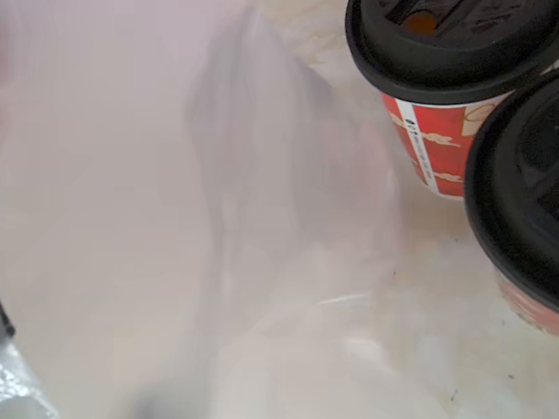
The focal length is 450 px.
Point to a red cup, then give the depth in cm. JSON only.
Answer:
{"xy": [467, 1], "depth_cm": 20.3}

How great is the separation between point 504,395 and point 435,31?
0.22 metres

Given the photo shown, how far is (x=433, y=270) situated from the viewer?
0.36m

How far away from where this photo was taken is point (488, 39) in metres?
0.20

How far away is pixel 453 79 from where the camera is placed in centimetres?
20.7

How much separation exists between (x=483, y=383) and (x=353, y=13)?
0.750ft

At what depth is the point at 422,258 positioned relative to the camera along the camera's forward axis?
0.36m

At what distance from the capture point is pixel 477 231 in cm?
19.0

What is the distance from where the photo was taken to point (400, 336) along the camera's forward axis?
1.146 ft

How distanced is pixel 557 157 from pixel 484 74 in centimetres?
4.7

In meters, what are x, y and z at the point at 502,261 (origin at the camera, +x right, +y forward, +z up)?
(0.073, 0.183, -0.016)

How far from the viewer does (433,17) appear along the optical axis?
21.0 centimetres

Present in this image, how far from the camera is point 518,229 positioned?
174mm

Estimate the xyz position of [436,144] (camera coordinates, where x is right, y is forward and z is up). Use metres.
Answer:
(0.079, 0.268, 0.033)
